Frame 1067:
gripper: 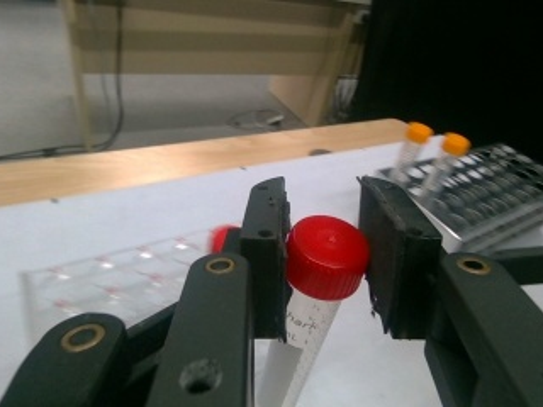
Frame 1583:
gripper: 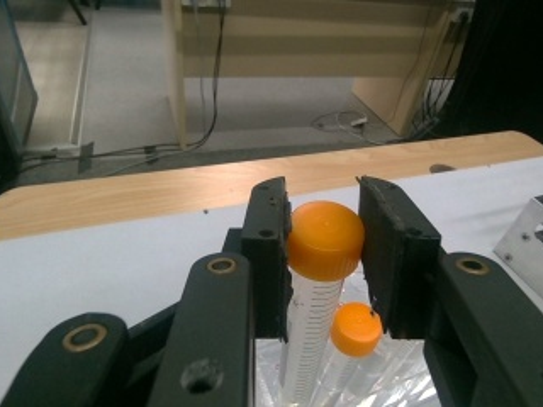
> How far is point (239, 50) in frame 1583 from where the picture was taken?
1.443 m.
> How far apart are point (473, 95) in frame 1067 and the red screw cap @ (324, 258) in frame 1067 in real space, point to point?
1.316 m.
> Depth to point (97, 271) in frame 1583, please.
0.305 m.
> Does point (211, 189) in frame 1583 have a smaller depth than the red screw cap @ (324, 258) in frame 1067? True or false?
False.
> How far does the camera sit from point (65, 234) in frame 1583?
0.331 m.
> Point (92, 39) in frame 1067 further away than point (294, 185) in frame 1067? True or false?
True.
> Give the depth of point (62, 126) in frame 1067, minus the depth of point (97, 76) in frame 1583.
-0.470 m.
